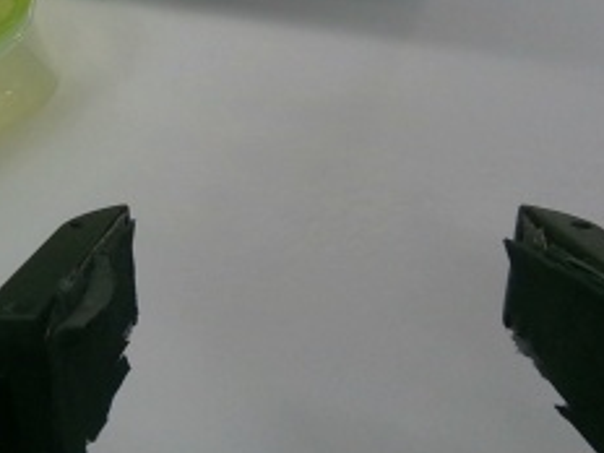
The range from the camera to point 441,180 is 210 mm.
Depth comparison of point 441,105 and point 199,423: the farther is point 441,105.
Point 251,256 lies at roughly 206 mm from the camera.
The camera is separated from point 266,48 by 254 mm.
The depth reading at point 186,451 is 177 mm.
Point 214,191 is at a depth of 222 mm.
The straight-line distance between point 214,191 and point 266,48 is 77 mm.
